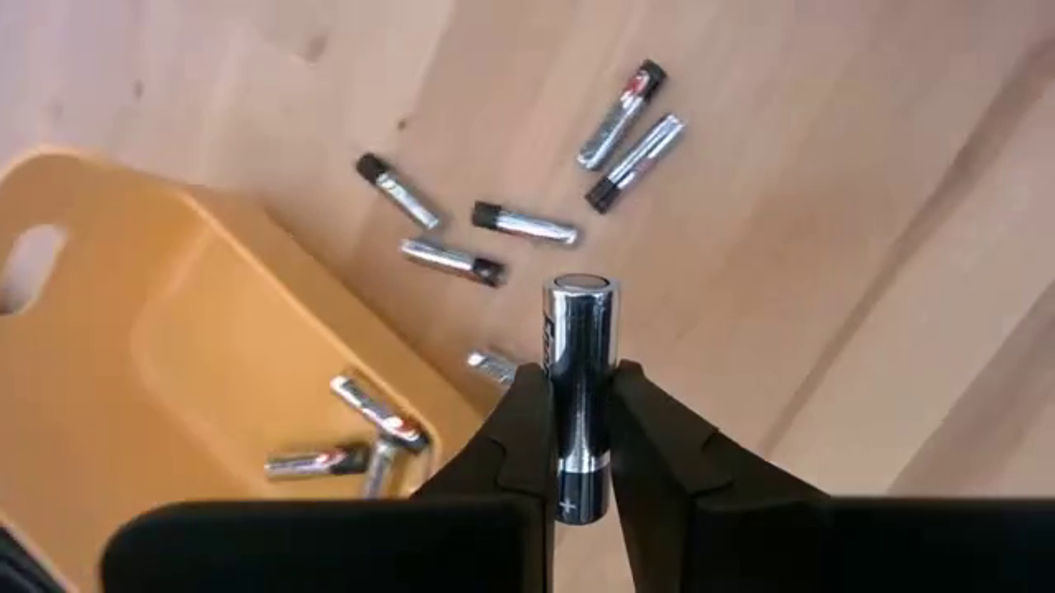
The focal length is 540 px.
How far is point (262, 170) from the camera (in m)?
0.233
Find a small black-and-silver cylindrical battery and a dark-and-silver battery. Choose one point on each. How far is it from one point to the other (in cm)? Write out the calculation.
Small black-and-silver cylindrical battery: pixel (497, 219), depth ~ 20.3 cm
Dark-and-silver battery: pixel (643, 84), depth ~ 18.5 cm
Gap across the image ~ 6.8 cm
Depth gap = 20.3 - 18.5 = 1.8 cm
Distance = sqrt(gap across the image**2 + depth gap**2) = sqrt(6.8**2 + 1.8**2) = 7.0 cm
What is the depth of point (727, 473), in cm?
6.5
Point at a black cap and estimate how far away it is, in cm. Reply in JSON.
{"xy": [371, 167], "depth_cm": 21.4}
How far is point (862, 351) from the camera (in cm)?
18.7
